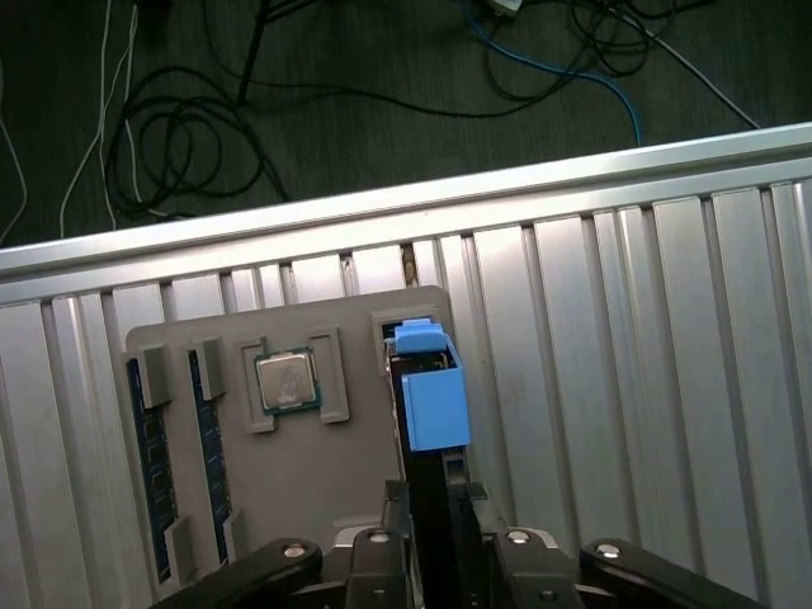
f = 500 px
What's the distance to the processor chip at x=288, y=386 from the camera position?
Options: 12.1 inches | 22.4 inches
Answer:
12.1 inches
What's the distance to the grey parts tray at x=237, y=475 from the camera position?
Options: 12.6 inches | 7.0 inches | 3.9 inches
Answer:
12.6 inches
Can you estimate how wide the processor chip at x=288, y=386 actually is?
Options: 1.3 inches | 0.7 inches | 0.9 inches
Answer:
1.3 inches
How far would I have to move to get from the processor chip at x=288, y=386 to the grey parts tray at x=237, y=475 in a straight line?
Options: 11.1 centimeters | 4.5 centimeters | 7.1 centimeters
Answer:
7.1 centimeters
